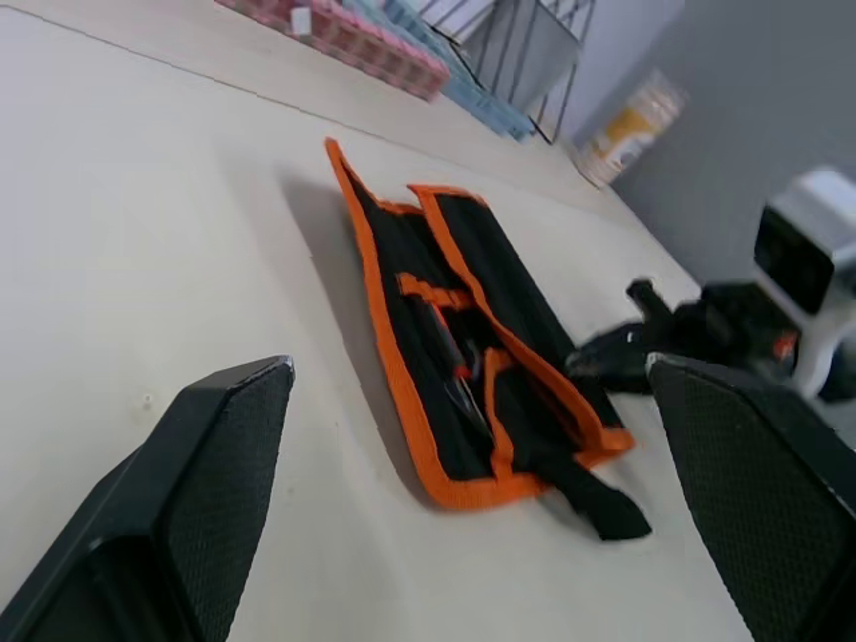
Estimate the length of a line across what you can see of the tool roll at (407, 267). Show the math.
Real size ~ 18.1 cm
Edges: (327, 140), (545, 488)
Size in pixels = sqrt((545 - 327)**2 + (488 - 140)**2) = 411 px
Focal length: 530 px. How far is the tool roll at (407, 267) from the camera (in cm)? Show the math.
Distance = focal length * real size / size in pixels = 530 * 18.1 / 411 = 23.3 cm
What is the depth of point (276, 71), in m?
0.326
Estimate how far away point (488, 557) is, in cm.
17.1
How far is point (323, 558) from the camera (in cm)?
13.7
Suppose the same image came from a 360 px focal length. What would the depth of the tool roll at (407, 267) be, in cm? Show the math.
Distance = focal length * real size / size in pixels = 360 * 18.1 / 411 = 15.9 cm
